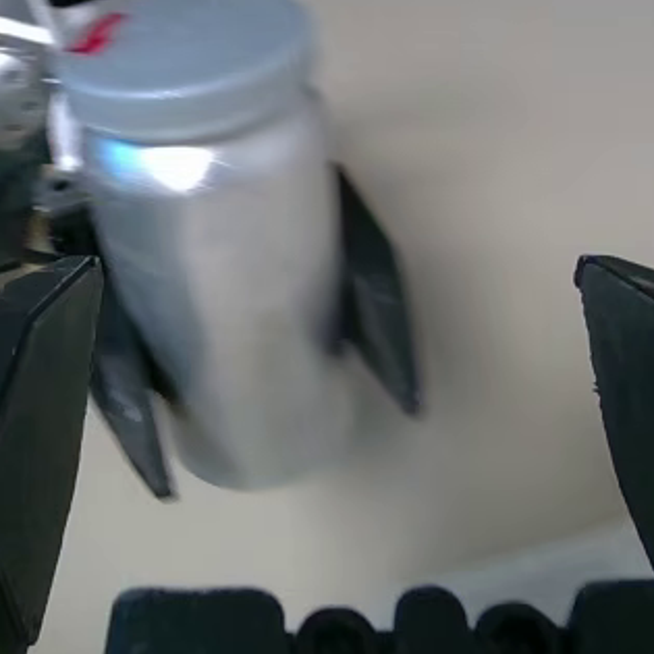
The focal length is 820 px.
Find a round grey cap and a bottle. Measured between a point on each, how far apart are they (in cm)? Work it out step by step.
Round grey cap: pixel (196, 61), depth ~ 15.6 cm
Bottle: pixel (210, 181), depth ~ 16.0 cm
Difference across the image ~ 2.3 cm
Depth difference = 16.0 - 15.6 = 0.4 cm
Distance = sqrt(difference across the image**2 + depth difference**2) = sqrt(2.3**2 + 0.4**2) = 2.3 cm
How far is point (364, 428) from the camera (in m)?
0.341
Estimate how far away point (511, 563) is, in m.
0.276
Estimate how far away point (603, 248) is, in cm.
38.5
